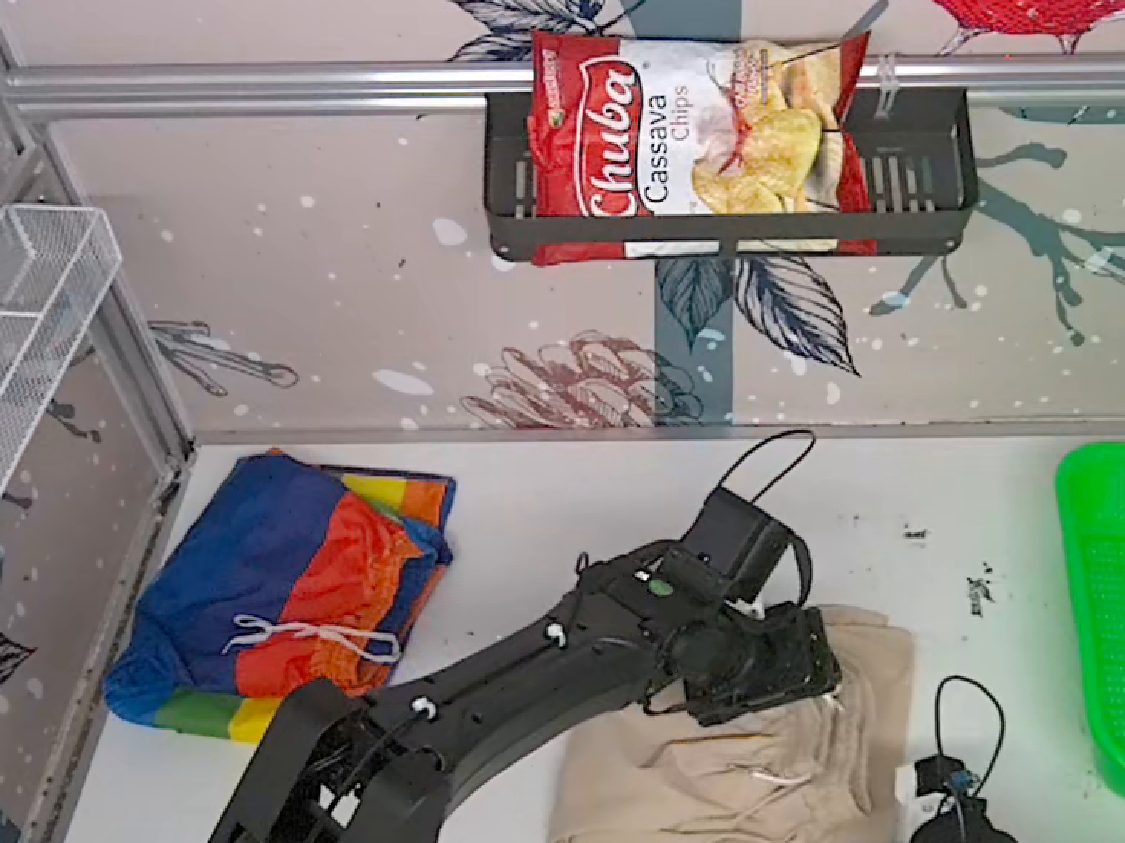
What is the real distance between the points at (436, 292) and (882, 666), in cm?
57.7
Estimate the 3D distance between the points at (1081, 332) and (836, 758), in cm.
59.4
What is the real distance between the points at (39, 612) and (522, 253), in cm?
55.0
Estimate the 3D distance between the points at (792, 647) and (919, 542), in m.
0.397
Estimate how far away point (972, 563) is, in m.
1.127
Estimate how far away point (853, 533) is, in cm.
115.8
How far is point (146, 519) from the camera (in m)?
1.240
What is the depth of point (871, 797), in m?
0.891
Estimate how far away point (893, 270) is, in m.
1.160
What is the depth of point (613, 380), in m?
1.254
